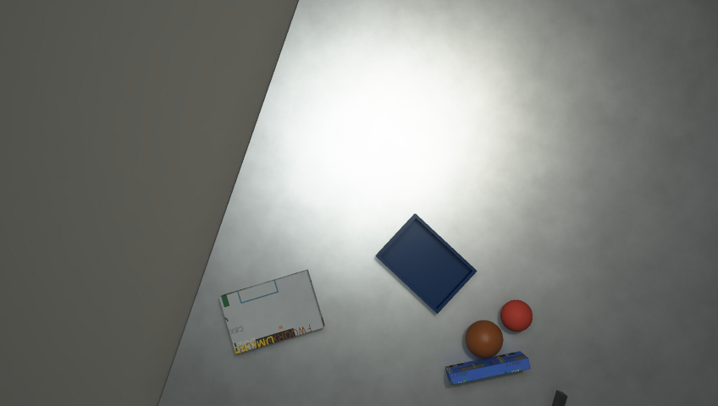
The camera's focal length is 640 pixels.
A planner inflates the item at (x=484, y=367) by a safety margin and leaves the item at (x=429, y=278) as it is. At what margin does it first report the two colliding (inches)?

~2.8 inches

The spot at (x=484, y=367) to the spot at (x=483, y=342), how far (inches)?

~1.2 inches

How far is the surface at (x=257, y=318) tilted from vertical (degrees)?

~90 degrees

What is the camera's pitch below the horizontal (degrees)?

~89 degrees

